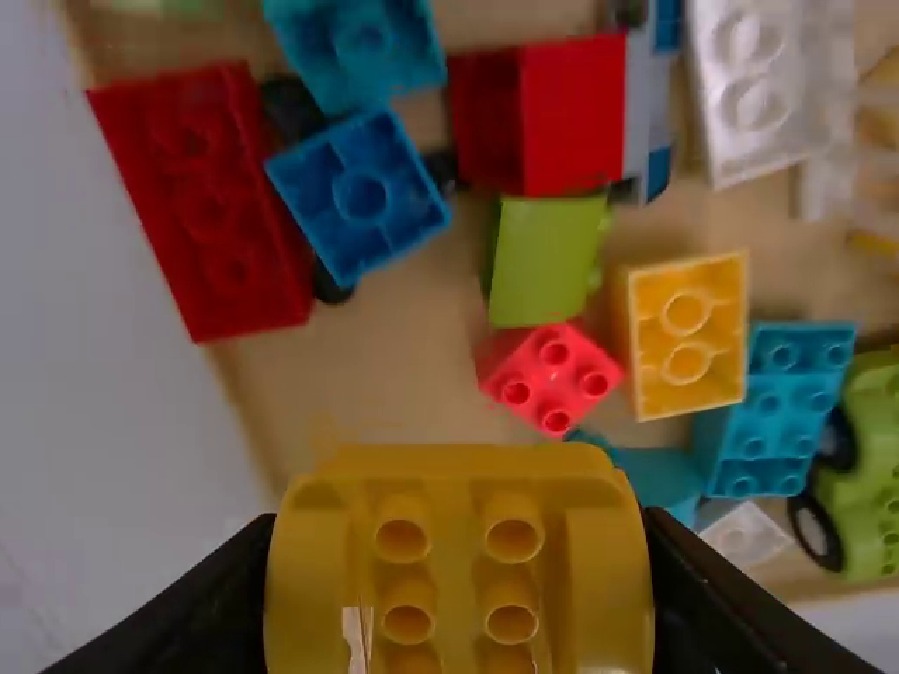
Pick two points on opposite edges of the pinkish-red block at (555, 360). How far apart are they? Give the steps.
Physical span: about 3.1 cm
Edges: (508, 408), (583, 333)
Apparent span = sqrt((583 - 508)^2 + (408 - 333)^2) = 106 px
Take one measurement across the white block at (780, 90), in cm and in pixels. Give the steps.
Physical span: about 4.0 cm
Edges: (695, 95), (854, 87)
Apparent span = sqrt((854 - 695)^2 + (95 - 87)^2) = 159 px
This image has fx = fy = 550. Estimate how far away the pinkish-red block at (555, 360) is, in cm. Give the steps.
Depth = focal length * physical span / apparent span = 550 * 3.1 / 106 = 16.1 cm
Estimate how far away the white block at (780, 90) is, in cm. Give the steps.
Depth = focal length * physical span / apparent span = 550 * 4.0 / 159 = 13.8 cm
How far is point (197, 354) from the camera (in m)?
0.175
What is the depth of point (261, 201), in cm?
13.3
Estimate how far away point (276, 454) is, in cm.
19.4
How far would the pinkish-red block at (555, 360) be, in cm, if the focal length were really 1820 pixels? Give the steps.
Depth = focal length * physical span / apparent span = 1820 * 3.1 / 106 = 53.2 cm
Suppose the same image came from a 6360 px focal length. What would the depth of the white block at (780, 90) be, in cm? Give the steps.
Depth = focal length * physical span / apparent span = 6360 * 4.0 / 159 = 160.0 cm
